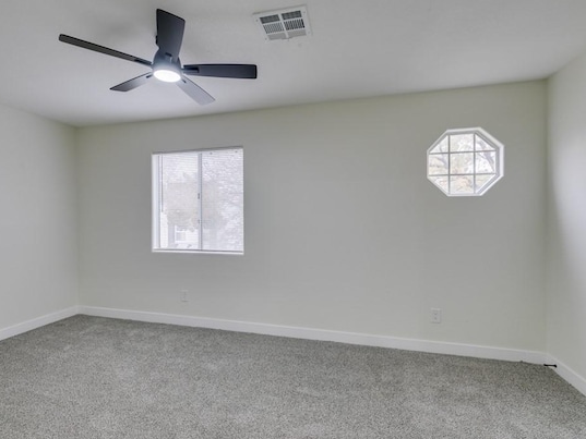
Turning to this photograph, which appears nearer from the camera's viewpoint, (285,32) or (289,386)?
(285,32)

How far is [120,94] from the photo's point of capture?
2.96 m

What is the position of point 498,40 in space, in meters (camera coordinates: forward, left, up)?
(2.22, -1.35, 1.19)

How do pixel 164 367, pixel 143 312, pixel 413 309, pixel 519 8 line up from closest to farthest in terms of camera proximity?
pixel 519 8 → pixel 164 367 → pixel 413 309 → pixel 143 312

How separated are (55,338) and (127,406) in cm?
179

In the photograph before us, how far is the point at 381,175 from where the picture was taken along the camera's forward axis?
3.24 metres

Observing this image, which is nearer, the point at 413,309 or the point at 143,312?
the point at 413,309

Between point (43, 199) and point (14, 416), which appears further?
point (43, 199)

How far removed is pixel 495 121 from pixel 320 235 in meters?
1.90

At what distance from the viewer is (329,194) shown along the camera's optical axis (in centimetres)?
337

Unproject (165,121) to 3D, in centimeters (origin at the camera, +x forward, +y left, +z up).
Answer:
(381, 157, 120)

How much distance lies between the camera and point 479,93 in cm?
302

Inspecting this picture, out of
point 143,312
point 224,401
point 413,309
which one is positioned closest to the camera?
point 224,401

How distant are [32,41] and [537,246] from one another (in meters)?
4.23

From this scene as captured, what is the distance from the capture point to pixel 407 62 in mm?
2500

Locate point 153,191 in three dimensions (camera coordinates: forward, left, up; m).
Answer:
(3.88, 1.75, 0.35)

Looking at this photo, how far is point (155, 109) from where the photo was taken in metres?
3.42

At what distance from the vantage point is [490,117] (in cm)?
300

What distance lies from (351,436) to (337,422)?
14 centimetres

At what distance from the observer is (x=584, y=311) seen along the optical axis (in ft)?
8.22

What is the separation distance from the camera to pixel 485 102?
3012 mm

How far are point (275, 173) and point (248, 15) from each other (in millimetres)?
1805

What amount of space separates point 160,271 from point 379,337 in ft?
8.50
